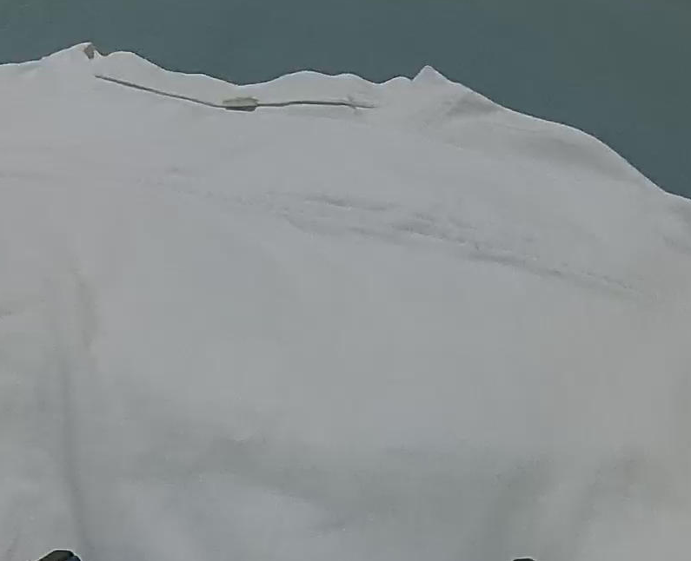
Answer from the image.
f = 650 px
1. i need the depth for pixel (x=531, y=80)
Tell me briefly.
About 35.1 centimeters from the camera.
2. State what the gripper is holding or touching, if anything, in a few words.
Nothing that can be seen
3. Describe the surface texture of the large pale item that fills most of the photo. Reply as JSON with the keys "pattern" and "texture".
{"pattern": "plain", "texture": "soft and creased"}
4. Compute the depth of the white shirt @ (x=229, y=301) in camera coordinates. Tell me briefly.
Maybe 19.7 centimeters.
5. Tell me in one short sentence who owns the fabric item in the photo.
I can't tell who owns it from the photo.
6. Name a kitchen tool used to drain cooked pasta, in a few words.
A colander
